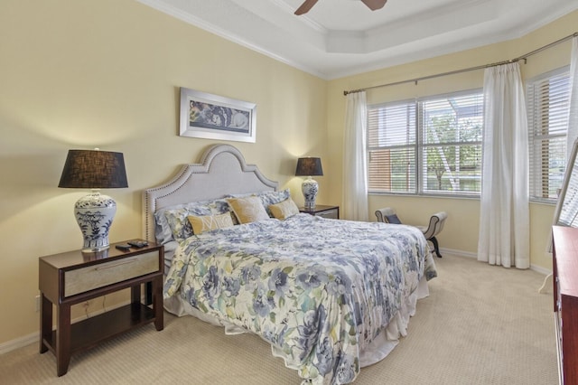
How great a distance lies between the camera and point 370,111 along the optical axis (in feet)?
17.4

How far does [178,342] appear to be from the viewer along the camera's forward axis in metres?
2.32

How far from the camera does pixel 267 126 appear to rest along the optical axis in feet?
14.5

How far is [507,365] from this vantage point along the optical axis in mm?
1995

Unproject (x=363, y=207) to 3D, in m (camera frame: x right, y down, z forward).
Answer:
(1.24, 0.25, 5.23)

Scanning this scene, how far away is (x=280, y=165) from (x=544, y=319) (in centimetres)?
338

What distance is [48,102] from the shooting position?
2416mm

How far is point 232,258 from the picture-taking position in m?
2.27

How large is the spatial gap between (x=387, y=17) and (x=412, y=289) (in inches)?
136

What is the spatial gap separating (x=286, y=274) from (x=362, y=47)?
3.90m

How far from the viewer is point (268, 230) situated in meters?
3.09

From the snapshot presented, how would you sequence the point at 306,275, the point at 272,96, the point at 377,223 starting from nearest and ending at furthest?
the point at 306,275
the point at 377,223
the point at 272,96

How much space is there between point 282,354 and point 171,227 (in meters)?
1.57

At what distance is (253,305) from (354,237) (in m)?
1.10

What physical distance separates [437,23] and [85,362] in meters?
4.98

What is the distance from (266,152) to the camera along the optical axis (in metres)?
4.43

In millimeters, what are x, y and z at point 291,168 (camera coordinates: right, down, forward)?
(35, -372, 4887)

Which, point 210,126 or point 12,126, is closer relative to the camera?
point 12,126

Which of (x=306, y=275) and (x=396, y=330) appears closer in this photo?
(x=306, y=275)

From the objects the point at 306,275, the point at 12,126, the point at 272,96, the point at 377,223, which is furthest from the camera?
the point at 272,96

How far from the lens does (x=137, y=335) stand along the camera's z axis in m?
2.42

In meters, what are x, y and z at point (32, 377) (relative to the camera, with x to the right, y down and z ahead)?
(-1.58, 1.14, 1.94)

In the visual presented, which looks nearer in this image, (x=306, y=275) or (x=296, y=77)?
(x=306, y=275)
